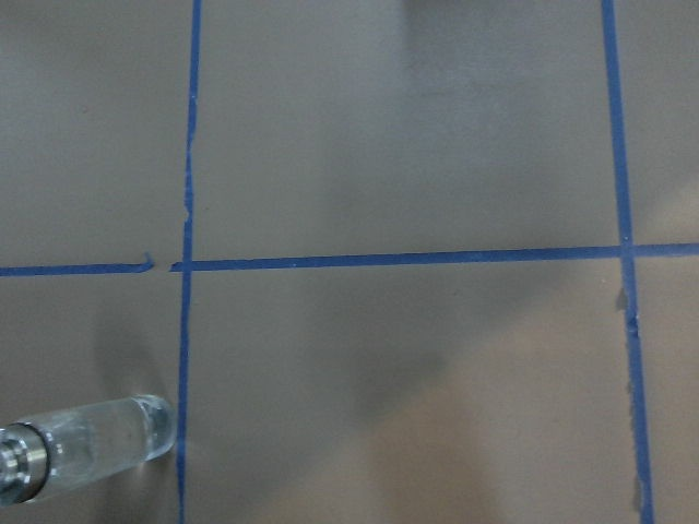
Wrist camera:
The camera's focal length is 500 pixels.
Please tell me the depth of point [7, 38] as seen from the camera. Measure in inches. 23.2 inches
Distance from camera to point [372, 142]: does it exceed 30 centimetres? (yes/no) Yes
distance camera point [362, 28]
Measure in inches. 19.4 inches
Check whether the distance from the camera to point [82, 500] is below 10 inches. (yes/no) No
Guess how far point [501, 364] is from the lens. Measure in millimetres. 430 millimetres
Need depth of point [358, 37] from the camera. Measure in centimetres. 49.3 centimetres
